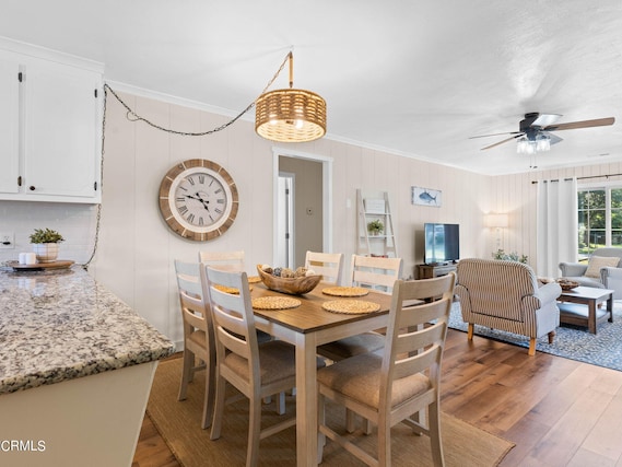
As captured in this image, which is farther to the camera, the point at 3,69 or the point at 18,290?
the point at 3,69

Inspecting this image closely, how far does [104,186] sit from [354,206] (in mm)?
3111

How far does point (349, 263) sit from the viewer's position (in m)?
4.61

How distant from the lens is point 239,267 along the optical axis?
2.78 meters

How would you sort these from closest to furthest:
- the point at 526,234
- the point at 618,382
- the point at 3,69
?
the point at 3,69, the point at 618,382, the point at 526,234

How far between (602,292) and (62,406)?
17.2ft

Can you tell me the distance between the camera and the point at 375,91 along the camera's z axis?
10.1ft

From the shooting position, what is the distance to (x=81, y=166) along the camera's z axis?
7.88 ft

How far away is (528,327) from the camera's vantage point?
322 centimetres

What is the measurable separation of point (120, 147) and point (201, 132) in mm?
766

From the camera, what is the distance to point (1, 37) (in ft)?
6.92

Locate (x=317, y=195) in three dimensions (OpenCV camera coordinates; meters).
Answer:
(0.09, -0.59, 5.22)

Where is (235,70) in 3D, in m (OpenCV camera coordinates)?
(-0.60, -1.28, 2.64)

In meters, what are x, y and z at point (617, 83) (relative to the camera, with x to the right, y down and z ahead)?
(2.56, -1.25, 2.94)

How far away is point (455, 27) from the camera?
2.13 meters

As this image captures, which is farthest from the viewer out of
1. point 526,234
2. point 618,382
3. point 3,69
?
point 526,234

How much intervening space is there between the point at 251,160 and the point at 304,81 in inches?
44.6

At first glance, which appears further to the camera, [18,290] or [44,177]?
[44,177]

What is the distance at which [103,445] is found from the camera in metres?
0.61

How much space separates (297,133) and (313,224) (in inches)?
119

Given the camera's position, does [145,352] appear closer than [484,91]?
Yes

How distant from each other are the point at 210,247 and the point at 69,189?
1325 mm

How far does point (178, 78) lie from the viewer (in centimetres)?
276
